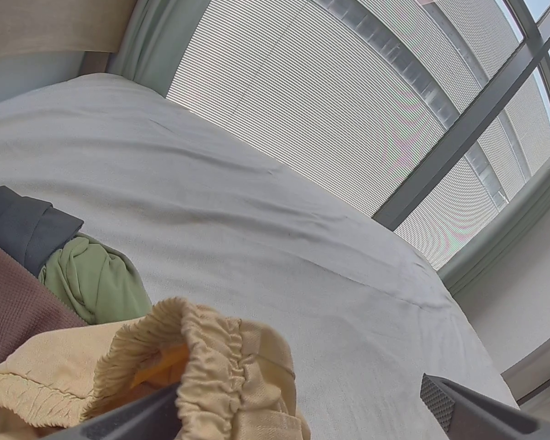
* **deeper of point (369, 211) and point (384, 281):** point (369, 211)
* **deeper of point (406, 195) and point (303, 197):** point (406, 195)
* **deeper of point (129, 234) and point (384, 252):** point (384, 252)
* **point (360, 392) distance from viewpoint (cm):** 27
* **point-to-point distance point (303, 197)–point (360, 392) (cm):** 62
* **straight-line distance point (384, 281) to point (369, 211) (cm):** 87
